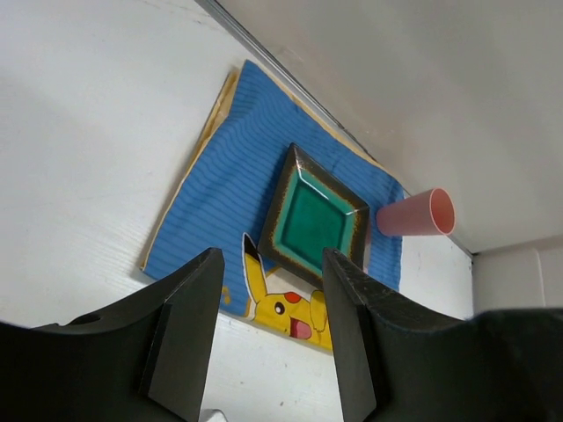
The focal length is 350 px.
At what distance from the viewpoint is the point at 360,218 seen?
2.064ft

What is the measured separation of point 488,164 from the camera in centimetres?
72.1

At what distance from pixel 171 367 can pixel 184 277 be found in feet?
0.093

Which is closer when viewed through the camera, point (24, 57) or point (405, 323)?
point (405, 323)

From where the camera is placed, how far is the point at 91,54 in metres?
0.396

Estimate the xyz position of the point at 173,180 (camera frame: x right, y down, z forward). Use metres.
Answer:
(-0.137, -0.044, 0.426)

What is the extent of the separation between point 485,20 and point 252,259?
1.579ft

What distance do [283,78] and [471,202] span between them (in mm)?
547

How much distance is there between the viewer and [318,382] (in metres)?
0.497

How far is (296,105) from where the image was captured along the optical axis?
1.950ft

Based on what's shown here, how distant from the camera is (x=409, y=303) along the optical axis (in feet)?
0.277

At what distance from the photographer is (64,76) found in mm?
371

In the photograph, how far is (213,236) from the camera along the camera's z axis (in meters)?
0.435

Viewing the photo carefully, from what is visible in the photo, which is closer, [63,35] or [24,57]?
[24,57]

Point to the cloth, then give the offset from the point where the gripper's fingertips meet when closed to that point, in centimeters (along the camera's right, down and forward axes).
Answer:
(221, 167), offset (-7.9, -8.2, 31.6)

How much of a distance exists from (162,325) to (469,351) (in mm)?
62

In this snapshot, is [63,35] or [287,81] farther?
[287,81]

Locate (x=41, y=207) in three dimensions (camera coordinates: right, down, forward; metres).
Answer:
(-0.233, -0.009, 0.328)
